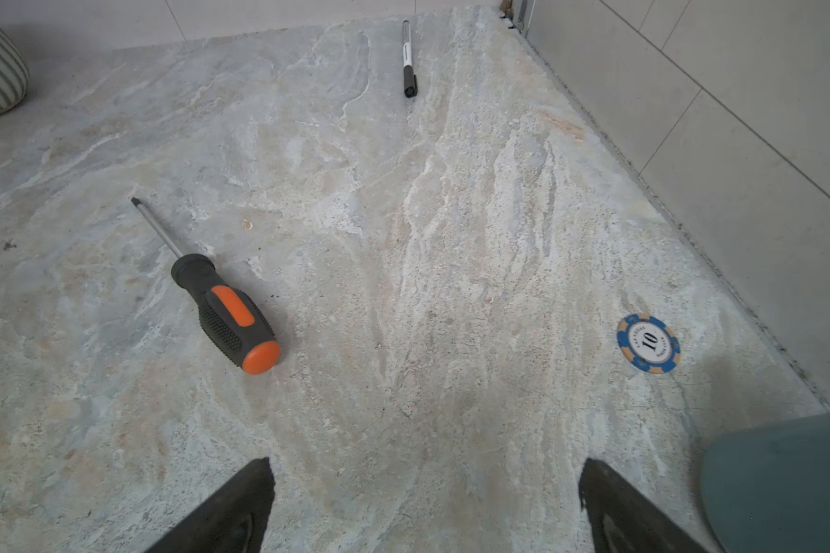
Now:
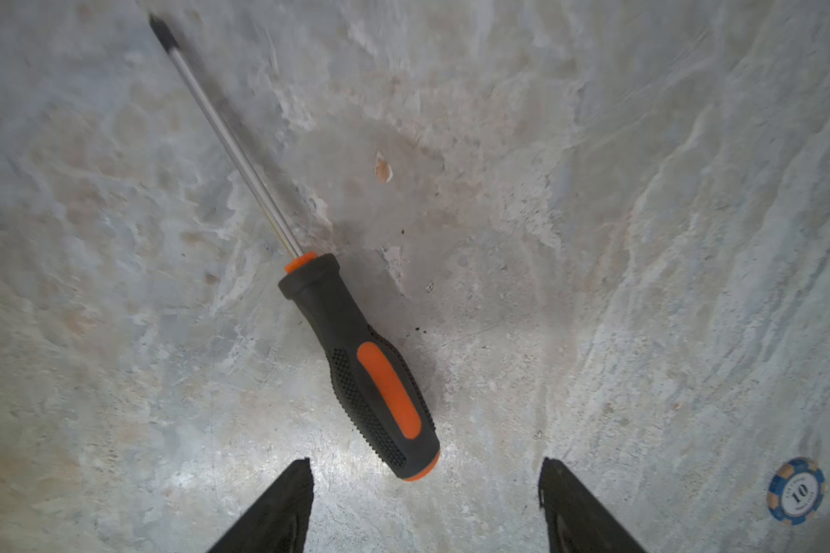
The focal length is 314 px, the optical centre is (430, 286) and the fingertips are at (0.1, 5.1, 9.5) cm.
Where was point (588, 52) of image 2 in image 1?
[354, 156]
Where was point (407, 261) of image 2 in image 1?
[263, 261]
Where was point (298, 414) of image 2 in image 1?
[184, 370]
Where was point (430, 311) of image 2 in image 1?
[280, 284]
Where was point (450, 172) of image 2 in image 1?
[286, 216]
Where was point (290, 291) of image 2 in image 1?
[175, 272]
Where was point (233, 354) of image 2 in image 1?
[144, 339]
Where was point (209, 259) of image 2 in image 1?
[140, 289]
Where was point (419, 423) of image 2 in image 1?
[253, 319]
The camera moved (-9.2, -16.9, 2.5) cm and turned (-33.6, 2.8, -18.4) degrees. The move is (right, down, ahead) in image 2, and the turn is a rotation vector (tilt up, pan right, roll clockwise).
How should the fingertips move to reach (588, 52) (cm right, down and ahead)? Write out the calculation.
In image 1: (354, 156)
Lens distortion: small
With the camera's turn undone = (354, 156) rotated by (33.6, -2.8, 18.4) degrees = (400, -227)
Disparity in y = -227 - 52 = -279 px
Pixels from centre = -227 - 286 = -513 px
Depth = (focal length × move down - pixels from centre × move ahead) / disparity = (314 × (-16.9) - (-513) × 2.5) / (-279) = (-5306.6 - (-1282.5)) / (-279) = -4024.1 / (-279) = 14.4 cm
Right of the camera ≈ 7.3 cm
Down from the camera ≈ -10.0 cm
From the fingertips = (right, down, depth) - fingertips = (7.3, -10.0, 14.4) - (0.1, 5.1, 9.5) = (7.2, -15.1, 4.9) cm
Between the fingers? no
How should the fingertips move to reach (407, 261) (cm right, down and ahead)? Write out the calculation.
In image 1: (263, 261)
Lens distortion: small
With the camera's turn undone = (263, 261) rotated by (33.6, -2.8, 18.4) degrees = (240, -48)
Disparity in y = -48 - 261 = -309 px
Pixels from centre = -48 - 286 = -334 px
Depth = (focal length × move down - pixels from centre × move ahead) / disparity = (314 × (-16.9) - (-334) × 2.5) / (-309) = (-5306.6 - (-835)) / (-309) = -4471.6 / (-309) = 14.5 cm
Right of the camera = (x - centre x) × depth / focal length = (407 - 430) × 14.5 / 314 = -1.1 cm
Down from the camera = (y - centre y) × depth / focal length = (261 - 286) × 14.5 / 314 = -1.2 cm
From the fingertips = (right, down, depth) - fingertips = (-1.1, -1.2, 14.5) - (0.1, 5.1, 9.5) = (-1.2, -6.3, 5.0) cm
Between the fingers? no
